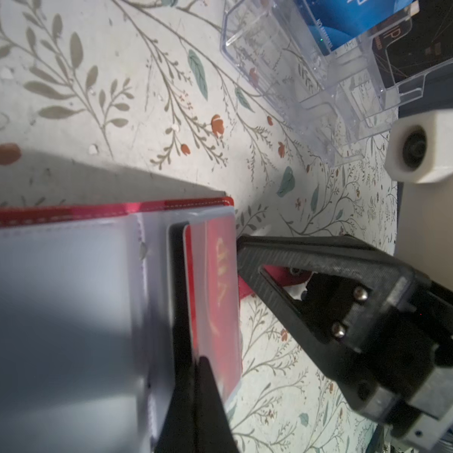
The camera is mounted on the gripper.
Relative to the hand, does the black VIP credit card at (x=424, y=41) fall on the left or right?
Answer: right
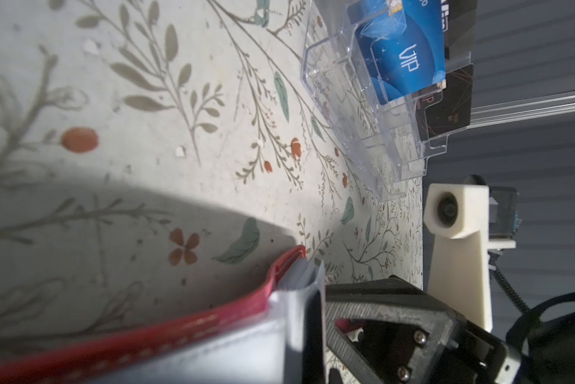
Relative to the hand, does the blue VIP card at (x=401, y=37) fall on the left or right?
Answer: right
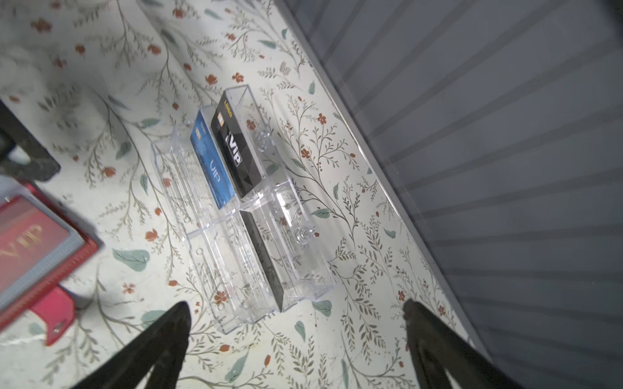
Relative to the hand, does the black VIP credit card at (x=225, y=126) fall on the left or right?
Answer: left
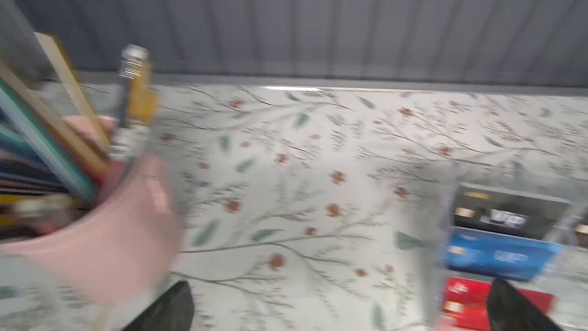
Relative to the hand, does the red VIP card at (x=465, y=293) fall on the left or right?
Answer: right
